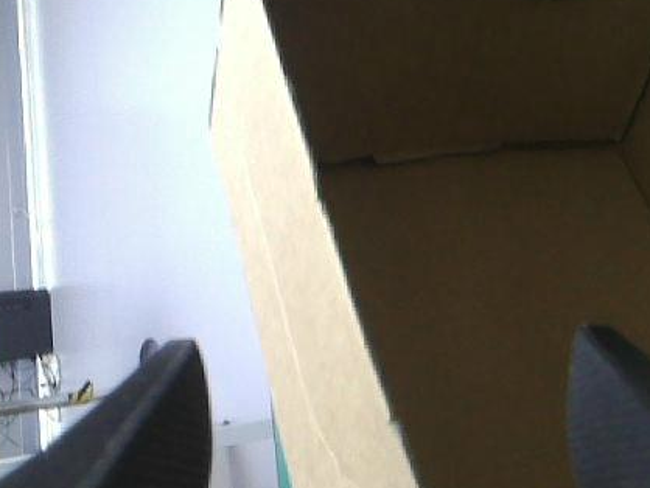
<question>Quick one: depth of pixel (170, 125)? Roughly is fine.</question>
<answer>Close to 3.06 metres.</answer>
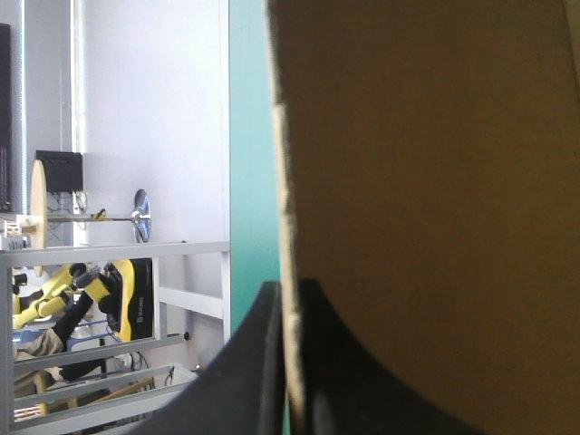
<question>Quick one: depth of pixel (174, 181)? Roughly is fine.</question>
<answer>Close to 2.78 metres.</answer>
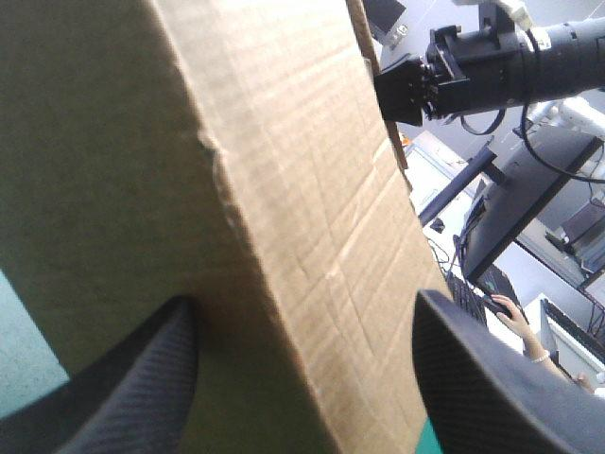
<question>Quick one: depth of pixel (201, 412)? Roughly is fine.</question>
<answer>Close to 0.13 metres.</answer>
